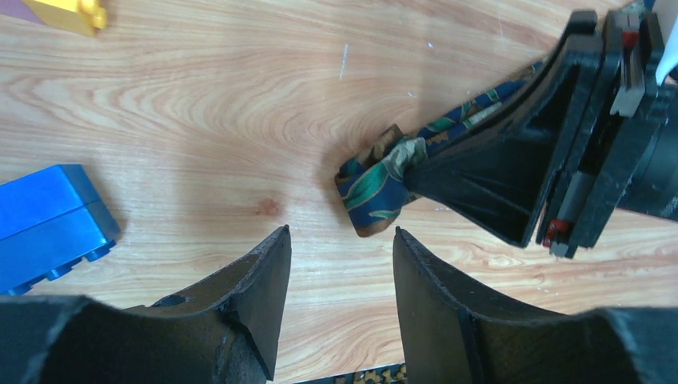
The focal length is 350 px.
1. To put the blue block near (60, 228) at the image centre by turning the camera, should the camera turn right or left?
left
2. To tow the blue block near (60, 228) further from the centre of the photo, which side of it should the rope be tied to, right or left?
left
